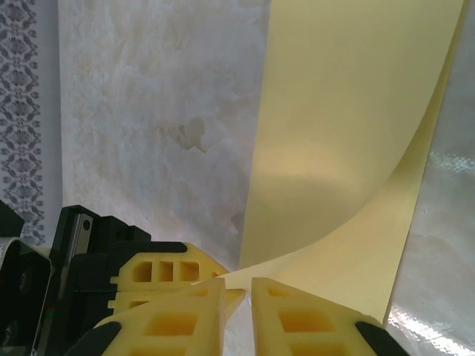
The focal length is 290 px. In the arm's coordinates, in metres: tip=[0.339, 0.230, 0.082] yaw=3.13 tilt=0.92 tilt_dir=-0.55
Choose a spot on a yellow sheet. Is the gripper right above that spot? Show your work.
Yellow sheet: at (349, 267)
Spot straight below the gripper: (351, 250)
Gap right in the image ≈ -0.001 m
Gap up in the image ≈ -0.008 m
Image right, in the arm's axes = (cos(yaw), sin(yaw)) = (cos(3.13), sin(3.13)) = (-1.000, 0.012)
Image up, in the arm's axes = (-sin(yaw), cos(yaw)) = (-0.012, -1.000)
Move = gap right × image right + gap up × image up = -0.001 × (-1.000, 0.012) + (-0.008) × (-0.012, -1.000) = (0.001, 0.008) m
Goal = tip + move = (0.339, 0.230) + (0.001, 0.008) = (0.340, 0.238) m
Distance to move = √(0.001² + 0.008²) = 0.008 m
Lined up (within 0.02 m)? 0.008 < 0.02, so yes
